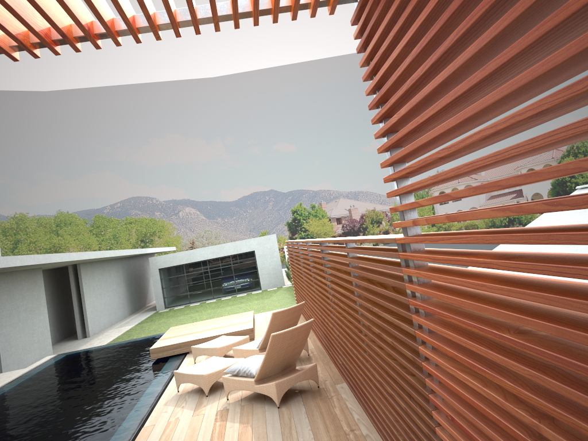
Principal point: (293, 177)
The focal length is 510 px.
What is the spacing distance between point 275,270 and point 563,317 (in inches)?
1027

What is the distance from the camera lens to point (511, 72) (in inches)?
61.0

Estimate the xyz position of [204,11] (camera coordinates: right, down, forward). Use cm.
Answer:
(-49, -92, 280)

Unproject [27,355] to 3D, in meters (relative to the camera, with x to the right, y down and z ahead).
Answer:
(-7.84, 5.23, 14.91)

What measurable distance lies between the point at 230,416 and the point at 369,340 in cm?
238

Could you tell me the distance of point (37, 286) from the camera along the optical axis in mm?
16378

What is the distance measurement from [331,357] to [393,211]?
17.0ft

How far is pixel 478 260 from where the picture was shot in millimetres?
1821

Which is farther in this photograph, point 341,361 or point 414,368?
point 341,361

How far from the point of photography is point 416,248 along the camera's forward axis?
8.92ft

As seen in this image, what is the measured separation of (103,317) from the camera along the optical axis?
22331 mm

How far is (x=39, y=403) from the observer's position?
806 centimetres

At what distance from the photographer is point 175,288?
87.7 feet

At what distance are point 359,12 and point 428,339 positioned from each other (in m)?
1.78

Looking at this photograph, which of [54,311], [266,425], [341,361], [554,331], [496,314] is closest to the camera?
[554,331]

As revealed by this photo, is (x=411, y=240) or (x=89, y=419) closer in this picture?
(x=411, y=240)

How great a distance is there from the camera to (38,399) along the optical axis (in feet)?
27.3

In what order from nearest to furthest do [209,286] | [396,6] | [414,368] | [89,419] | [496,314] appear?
[496,314]
[396,6]
[414,368]
[89,419]
[209,286]

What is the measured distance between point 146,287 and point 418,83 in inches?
1251

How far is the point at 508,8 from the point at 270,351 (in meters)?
5.00

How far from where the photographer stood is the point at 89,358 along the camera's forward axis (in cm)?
1148

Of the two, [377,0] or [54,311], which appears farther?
[54,311]

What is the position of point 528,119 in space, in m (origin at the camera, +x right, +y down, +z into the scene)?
(0.64, -0.16, 1.39)
